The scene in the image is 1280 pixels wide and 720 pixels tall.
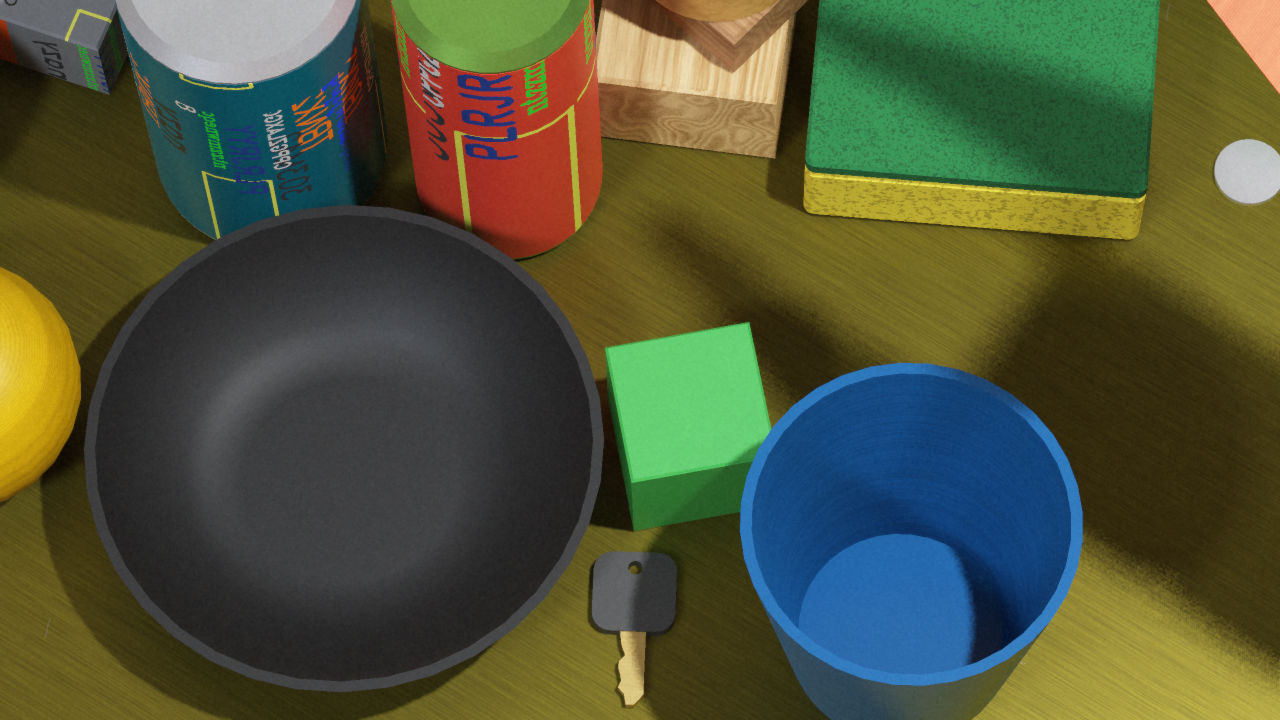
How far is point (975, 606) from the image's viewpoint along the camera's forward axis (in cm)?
143.3

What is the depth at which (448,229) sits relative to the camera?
1.447m

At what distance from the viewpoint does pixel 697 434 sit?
1.415 m

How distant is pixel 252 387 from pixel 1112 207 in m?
0.245

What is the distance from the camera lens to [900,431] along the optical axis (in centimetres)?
139.2

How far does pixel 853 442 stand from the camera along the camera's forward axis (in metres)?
1.391

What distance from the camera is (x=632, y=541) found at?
4.744 feet

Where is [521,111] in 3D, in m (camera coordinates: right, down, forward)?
(-0.031, -0.066, 1.381)

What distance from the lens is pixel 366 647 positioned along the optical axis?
1.422 metres

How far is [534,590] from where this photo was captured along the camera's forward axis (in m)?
1.409

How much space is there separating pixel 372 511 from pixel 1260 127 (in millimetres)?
276

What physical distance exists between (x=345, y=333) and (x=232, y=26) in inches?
4.91

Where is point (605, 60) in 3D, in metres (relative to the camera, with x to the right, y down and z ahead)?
(-0.010, -0.083, 1.456)

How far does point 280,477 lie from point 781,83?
17.8 centimetres

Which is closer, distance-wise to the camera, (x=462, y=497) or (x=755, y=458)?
(x=755, y=458)

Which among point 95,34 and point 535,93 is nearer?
point 535,93
